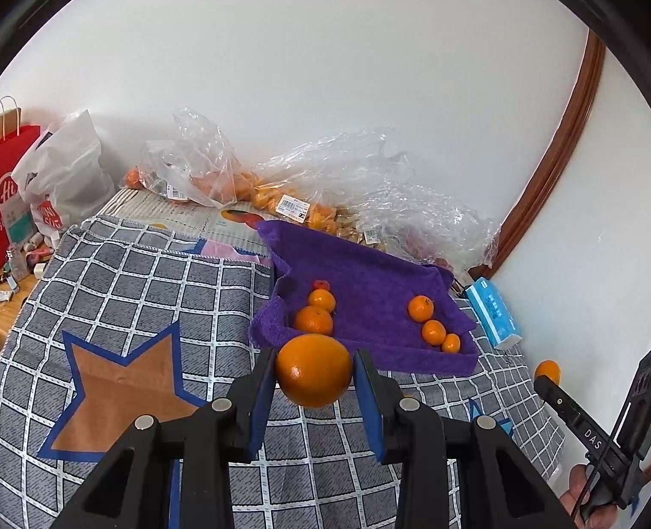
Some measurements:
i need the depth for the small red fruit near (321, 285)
Roughly 13.2 inches.

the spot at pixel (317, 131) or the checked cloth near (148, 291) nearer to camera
The checked cloth near (148, 291).

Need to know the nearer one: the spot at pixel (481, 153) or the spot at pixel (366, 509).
The spot at pixel (366, 509).

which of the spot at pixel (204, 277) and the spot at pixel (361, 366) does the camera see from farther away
The spot at pixel (204, 277).

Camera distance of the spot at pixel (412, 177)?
Roughly 21.1 inches.

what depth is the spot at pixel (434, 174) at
Roughly 22.5 inches.

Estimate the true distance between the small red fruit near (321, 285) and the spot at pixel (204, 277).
Roughly 5.7 inches.

